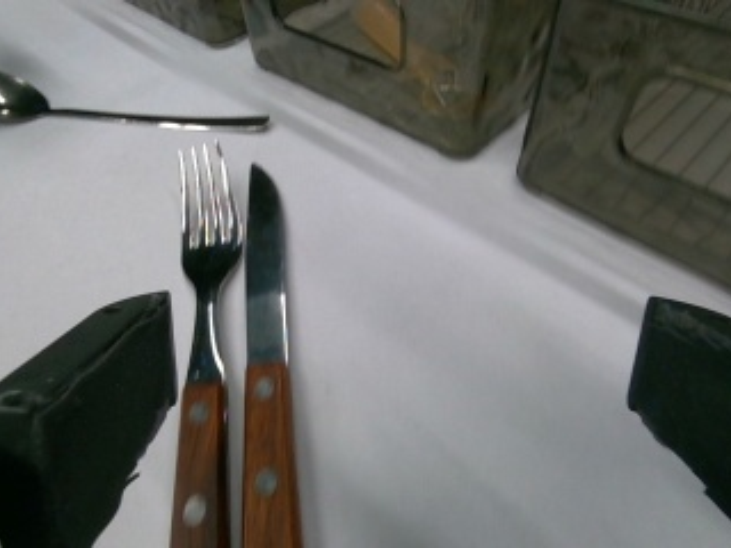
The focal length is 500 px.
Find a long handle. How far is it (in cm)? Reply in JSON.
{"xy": [272, 519], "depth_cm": 12.2}
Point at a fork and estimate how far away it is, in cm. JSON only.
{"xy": [211, 234], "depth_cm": 19.9}
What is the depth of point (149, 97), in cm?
27.5
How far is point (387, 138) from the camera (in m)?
0.230
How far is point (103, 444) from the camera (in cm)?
6.6
